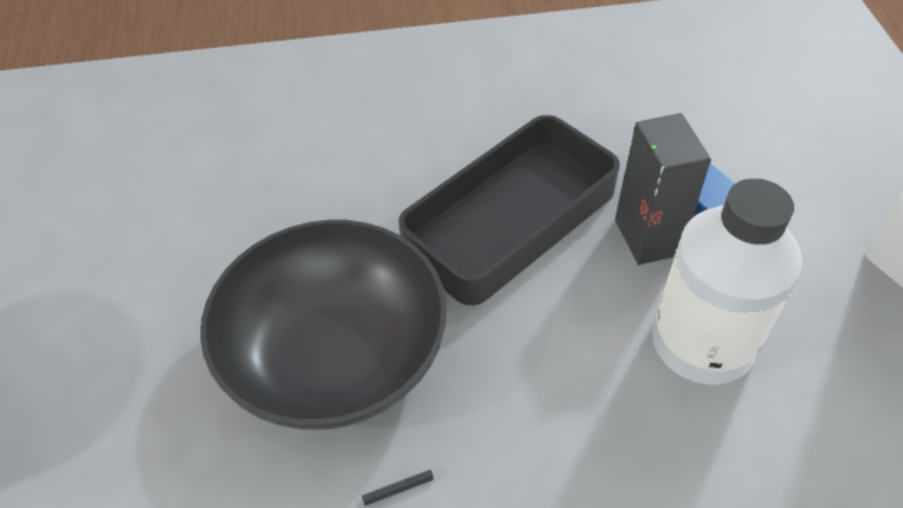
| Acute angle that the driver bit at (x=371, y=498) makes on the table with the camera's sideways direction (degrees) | 21 degrees |
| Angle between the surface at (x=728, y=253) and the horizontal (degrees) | 55 degrees |
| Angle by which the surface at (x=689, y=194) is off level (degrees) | 90 degrees |
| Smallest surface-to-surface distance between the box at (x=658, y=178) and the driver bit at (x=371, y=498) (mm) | 182 mm |
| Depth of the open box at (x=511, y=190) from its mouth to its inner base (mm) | 22 mm |
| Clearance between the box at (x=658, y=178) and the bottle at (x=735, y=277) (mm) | 30 mm |
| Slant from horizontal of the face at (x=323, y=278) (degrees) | 34 degrees |
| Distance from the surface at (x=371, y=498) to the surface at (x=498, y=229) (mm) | 189 mm |
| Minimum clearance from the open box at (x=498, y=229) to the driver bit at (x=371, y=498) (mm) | 106 mm |
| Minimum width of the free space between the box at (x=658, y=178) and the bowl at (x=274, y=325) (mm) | 125 mm |
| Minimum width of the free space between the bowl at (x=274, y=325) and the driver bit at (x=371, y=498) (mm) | 35 mm |
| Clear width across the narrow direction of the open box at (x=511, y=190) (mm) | 64 mm |
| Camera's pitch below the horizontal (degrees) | 52 degrees |
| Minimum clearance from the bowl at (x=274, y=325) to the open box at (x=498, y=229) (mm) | 10 mm |
